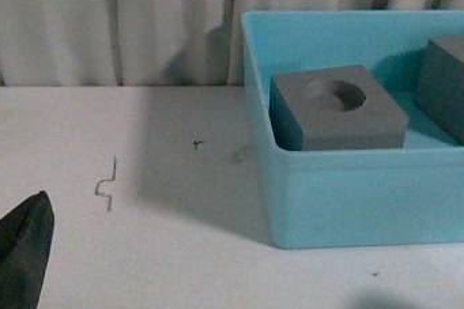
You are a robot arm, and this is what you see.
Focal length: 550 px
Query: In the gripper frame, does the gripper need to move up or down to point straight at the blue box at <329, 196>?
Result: The gripper should go down.
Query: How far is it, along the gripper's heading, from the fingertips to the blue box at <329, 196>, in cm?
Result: The blue box at <329, 196> is 22.0 cm ahead.
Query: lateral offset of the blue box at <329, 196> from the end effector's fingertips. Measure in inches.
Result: About 3.0 in to the right, I think.
